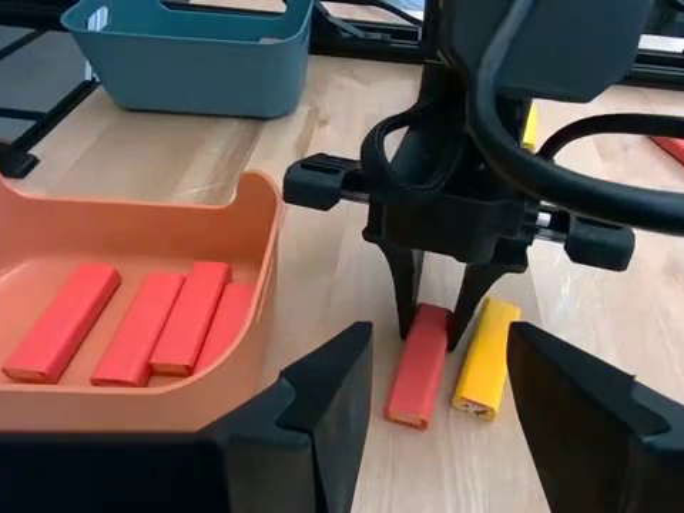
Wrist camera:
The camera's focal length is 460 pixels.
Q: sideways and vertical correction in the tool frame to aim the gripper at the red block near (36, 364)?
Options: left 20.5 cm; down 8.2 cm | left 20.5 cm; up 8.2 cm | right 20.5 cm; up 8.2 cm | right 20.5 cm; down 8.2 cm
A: left 20.5 cm; down 8.2 cm
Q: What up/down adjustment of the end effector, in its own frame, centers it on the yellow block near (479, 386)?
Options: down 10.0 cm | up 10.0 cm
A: down 10.0 cm
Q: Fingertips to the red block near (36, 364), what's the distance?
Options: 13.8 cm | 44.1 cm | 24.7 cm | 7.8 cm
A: 24.7 cm
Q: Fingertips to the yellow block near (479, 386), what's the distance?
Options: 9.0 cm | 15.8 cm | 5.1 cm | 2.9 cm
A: 15.8 cm
